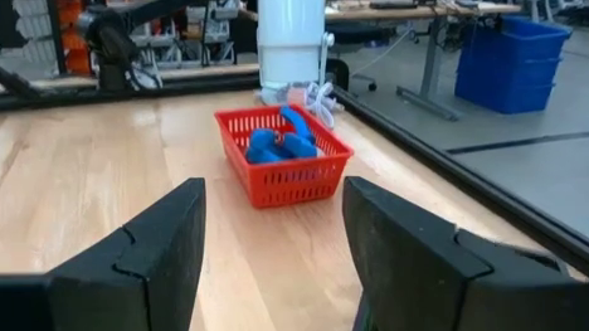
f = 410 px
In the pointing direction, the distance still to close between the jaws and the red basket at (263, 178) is 25.4 centimeters.
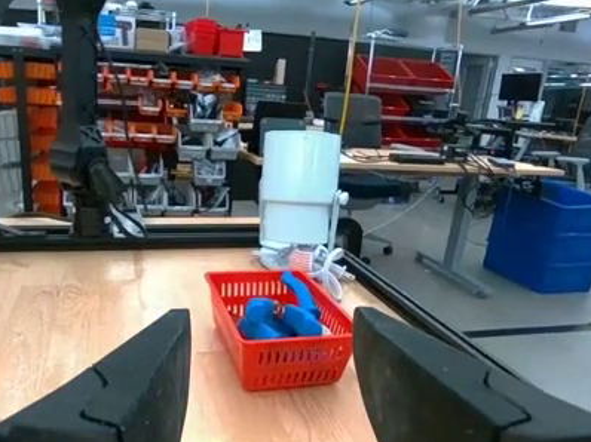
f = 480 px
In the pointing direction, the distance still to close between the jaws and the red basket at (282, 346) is 24.6 centimeters.
